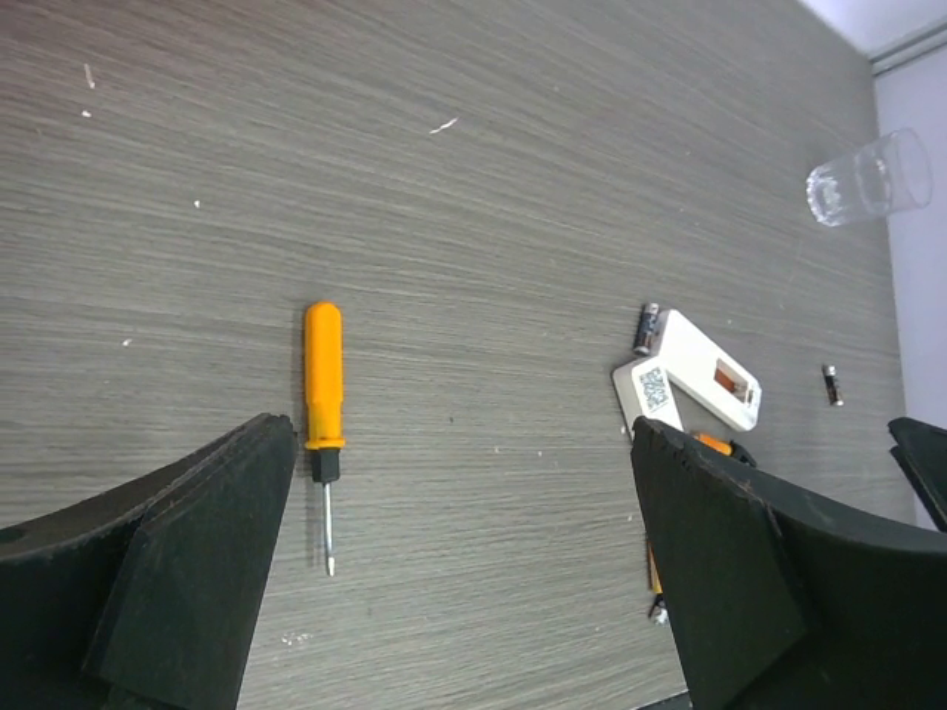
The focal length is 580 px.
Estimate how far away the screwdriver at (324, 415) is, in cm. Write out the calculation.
True span ≈ 12.2 cm
Endpoints: (324, 302), (324, 552)
Apparent span = 552 - 302 = 250 px
Distance from the camera = focal length × true span / apparent span = 580 × 12.2 / 250 = 28.3 cm
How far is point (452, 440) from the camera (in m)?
0.335
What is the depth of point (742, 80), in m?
0.577
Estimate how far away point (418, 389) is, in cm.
32.6
